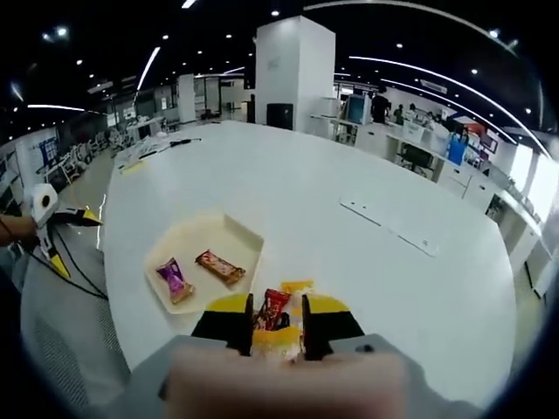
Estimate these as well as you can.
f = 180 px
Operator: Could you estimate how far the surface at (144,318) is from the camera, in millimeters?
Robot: 199 millimeters
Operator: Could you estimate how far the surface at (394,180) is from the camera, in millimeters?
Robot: 630 millimeters
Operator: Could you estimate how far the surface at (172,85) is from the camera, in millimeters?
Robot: 4475 millimeters
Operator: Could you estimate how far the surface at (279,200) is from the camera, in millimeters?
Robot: 474 millimeters
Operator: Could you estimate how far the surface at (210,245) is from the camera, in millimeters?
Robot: 330 millimeters
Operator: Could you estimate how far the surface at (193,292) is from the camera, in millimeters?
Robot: 247 millimeters
